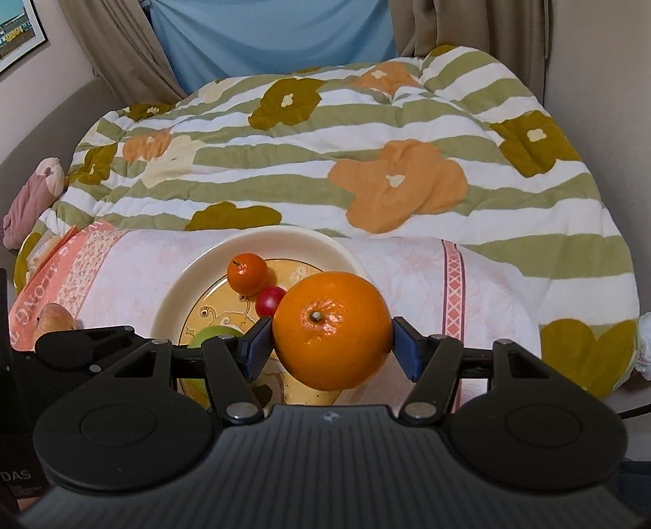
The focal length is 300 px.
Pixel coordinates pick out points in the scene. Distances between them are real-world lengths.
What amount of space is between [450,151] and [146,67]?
150.5 centimetres

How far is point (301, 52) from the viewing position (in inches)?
47.19

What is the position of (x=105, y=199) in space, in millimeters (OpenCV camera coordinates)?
(-833, -197, 886)

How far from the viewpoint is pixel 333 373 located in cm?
11.2

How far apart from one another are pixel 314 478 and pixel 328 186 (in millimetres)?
598

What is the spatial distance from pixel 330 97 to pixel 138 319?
2.327ft

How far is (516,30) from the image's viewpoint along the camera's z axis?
76.3cm

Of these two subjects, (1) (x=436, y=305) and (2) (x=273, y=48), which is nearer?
(1) (x=436, y=305)

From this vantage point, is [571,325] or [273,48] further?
[273,48]

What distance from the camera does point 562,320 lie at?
0.35 m

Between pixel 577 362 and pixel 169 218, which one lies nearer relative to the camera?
pixel 577 362

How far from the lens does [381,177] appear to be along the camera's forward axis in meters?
0.60

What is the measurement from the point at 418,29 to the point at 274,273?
1.03 m

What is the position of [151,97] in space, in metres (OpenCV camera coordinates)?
(-0.981, -0.853, 1.296)

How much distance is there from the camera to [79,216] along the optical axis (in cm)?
81.4

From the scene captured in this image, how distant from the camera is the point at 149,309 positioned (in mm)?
294

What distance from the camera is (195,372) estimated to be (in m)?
0.09

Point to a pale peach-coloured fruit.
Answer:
(55, 320)
